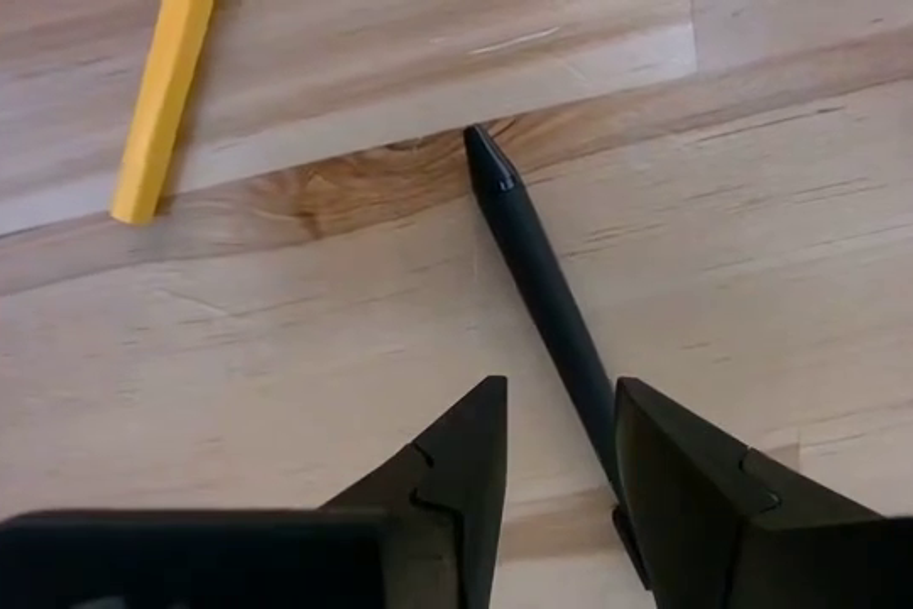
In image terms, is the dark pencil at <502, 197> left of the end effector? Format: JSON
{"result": true}
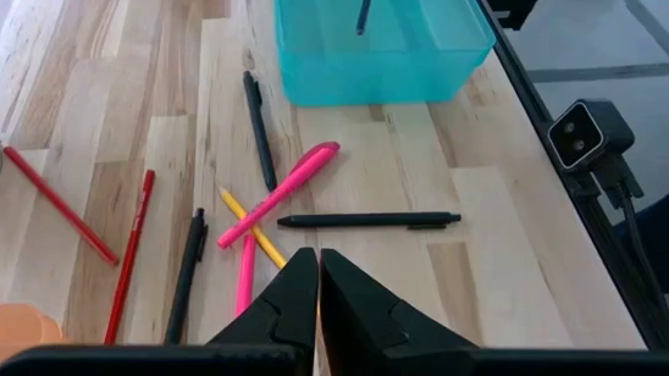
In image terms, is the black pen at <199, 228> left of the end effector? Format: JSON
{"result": true}
